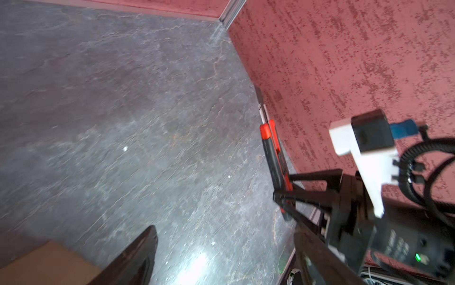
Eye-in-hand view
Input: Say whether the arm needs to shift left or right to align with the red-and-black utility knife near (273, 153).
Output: That's right.
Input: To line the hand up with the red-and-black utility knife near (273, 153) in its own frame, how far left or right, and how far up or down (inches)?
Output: The gripper should go 2.6 in right and 0.8 in down.
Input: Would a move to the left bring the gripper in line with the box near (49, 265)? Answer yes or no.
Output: Yes.
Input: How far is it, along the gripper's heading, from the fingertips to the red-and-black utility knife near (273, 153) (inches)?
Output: About 4.8 in.
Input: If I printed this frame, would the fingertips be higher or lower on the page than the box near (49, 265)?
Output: In the frame, the fingertips appear higher than the box near (49, 265).
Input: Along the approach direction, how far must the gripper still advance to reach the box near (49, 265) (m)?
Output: 0.052 m along the approach axis.
